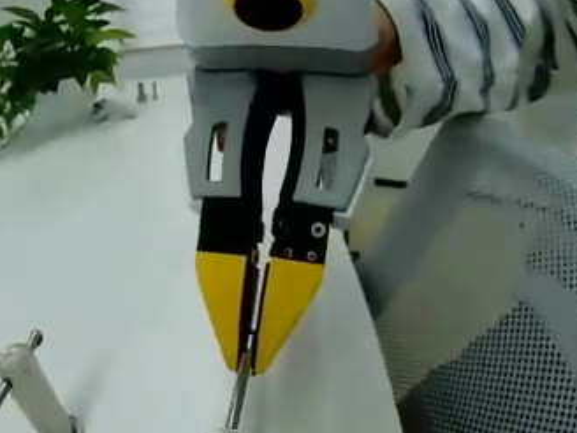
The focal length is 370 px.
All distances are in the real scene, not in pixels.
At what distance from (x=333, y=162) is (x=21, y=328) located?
236 mm

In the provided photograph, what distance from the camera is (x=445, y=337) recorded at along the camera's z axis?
0.844ft

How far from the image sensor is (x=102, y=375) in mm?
184

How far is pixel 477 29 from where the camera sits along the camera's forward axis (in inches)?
7.93

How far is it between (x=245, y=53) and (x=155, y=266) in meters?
0.206

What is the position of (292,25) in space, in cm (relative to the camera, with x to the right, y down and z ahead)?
(0.4, -6.7, 11.9)

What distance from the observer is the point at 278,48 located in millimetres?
134

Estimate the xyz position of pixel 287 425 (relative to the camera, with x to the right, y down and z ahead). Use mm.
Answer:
(3, 107, 172)

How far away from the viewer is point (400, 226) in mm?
295

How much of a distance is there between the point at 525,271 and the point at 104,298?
0.974 feet

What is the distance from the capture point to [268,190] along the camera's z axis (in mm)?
444

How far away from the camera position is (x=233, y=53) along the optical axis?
139 mm

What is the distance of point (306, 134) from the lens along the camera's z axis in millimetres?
149

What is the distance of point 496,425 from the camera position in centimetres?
16.9

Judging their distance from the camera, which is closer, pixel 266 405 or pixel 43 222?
pixel 266 405

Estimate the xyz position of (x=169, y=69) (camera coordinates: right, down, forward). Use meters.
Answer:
(-0.740, -1.014, 2.279)

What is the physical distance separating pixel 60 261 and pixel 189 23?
260 mm

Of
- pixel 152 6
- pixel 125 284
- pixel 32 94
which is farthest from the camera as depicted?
pixel 152 6

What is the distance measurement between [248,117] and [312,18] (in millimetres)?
52

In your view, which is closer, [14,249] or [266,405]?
[266,405]

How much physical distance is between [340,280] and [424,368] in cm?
9.9

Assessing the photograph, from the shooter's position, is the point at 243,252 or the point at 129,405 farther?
the point at 129,405

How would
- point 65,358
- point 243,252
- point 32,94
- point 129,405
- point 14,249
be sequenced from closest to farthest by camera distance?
point 243,252 < point 129,405 < point 65,358 < point 14,249 < point 32,94
